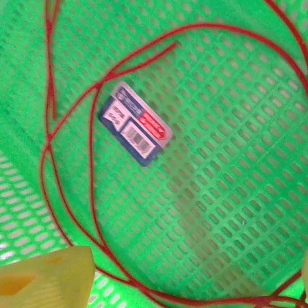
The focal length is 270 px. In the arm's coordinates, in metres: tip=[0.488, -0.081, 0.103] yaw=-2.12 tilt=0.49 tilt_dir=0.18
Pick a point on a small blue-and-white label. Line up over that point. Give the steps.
Small blue-and-white label: pixel (135, 123)
Going straight down, the gripper lands at: (241, 204)
Gap right in the picture ≈ -0.075 m
Gap up in the picture ≈ 0.051 m
Picture right, in the arm's axes = (cos(yaw), sin(yaw)) = (cos(-2.12), sin(-2.12)) = (-0.522, -0.853)
Picture up, in the arm's axes = (-sin(yaw), cos(yaw)) = (0.853, -0.522)
Move = gap right × picture right + gap up × picture up = -0.075 × (-0.522, -0.853) + 0.051 × (0.853, -0.522) = (0.083, 0.037) m
New position = tip + move = (0.488, -0.081) + (0.083, 0.037) = (0.571, -0.044) m
Length of the move = √(0.083² + 0.037²) = 0.091 m
Lined up already (within 0.02 m)? 0.091 ≥ 0.02, so no
